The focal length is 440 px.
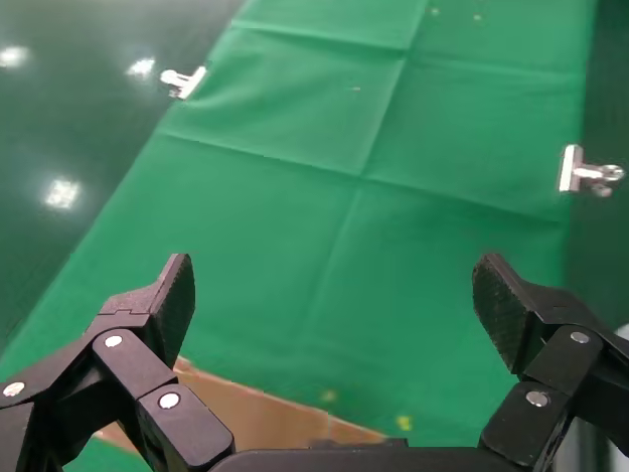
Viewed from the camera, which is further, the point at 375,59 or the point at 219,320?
the point at 375,59

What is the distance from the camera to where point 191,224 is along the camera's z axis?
0.551 meters

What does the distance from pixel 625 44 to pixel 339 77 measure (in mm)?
431

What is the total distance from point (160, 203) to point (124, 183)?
0.063m

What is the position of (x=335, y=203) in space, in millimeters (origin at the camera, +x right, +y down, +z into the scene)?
(27, -41, 564)

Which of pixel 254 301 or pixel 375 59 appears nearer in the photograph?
pixel 254 301

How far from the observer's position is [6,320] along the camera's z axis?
49.3 centimetres

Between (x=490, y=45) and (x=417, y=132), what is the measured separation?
20.5 cm

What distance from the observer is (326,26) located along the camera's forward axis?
2.375 ft

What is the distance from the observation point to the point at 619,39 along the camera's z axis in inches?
26.36

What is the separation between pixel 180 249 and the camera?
535 millimetres

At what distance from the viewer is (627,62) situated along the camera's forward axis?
64.7cm

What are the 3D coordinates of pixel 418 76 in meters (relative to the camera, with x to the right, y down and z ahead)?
(0.154, -0.236, 0.656)

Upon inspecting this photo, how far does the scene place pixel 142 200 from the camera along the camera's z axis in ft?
1.870

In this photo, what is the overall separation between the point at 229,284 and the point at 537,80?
1.696 feet

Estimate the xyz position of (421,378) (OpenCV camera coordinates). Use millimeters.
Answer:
(112, 151, 461)

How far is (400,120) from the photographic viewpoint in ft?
2.034

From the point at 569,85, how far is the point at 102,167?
2.171 ft

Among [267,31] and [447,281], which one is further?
[267,31]

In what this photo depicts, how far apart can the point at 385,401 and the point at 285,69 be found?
0.499m

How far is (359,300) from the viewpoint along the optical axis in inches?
19.80
